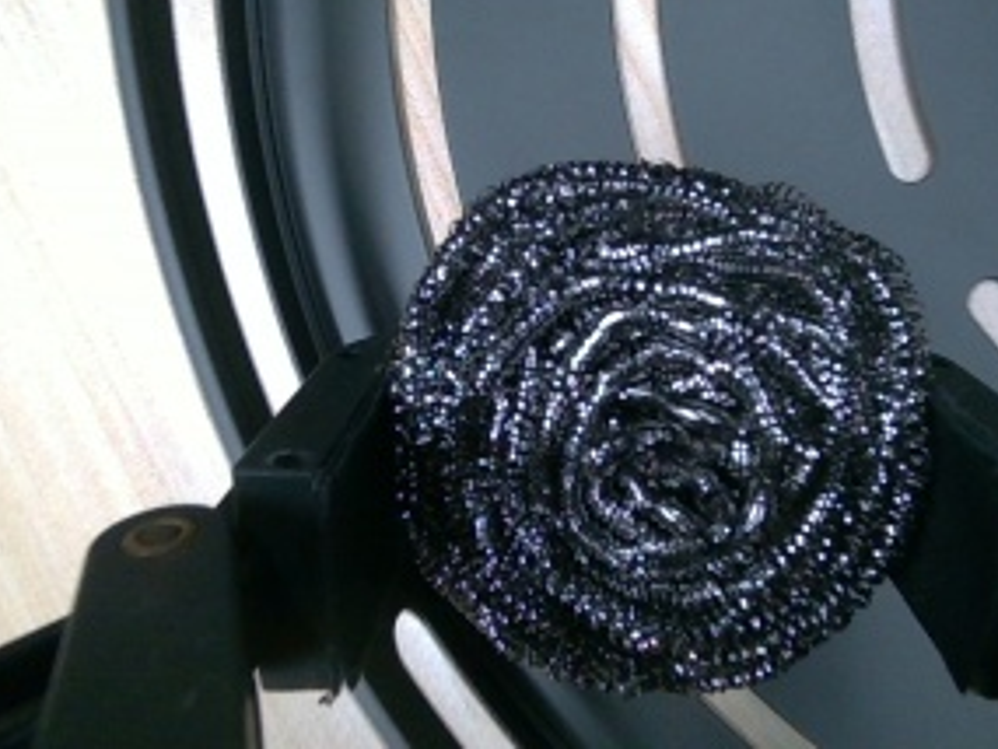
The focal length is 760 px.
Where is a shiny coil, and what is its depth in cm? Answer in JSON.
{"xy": [663, 362], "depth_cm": 6.4}
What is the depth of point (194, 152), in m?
0.142
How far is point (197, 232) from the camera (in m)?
0.142
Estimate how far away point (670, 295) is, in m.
0.064
